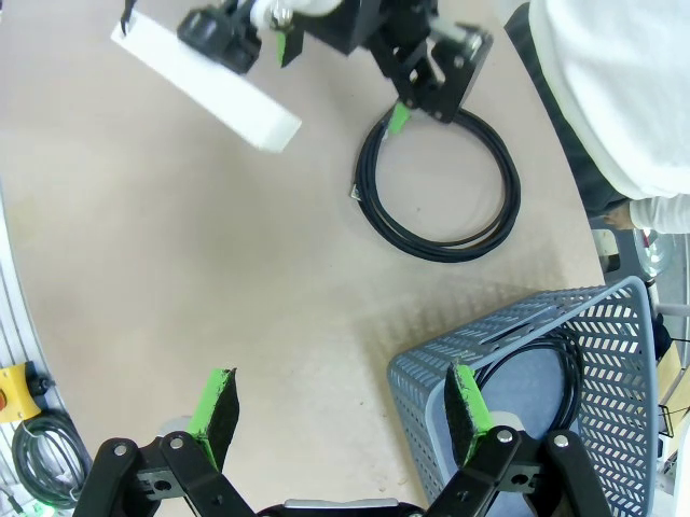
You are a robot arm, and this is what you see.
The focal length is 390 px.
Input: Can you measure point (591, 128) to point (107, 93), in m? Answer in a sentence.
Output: The straight-line distance between point (591, 128) and point (107, 93) is 0.525 m.
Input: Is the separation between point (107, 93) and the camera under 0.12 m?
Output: No
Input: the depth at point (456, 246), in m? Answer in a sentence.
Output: The estimated depth of point (456, 246) from the camera is 0.363 m.
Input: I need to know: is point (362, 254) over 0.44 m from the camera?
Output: No
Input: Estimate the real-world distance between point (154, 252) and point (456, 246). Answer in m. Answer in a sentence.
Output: The actual distance between point (154, 252) and point (456, 246) is close to 0.279 m.
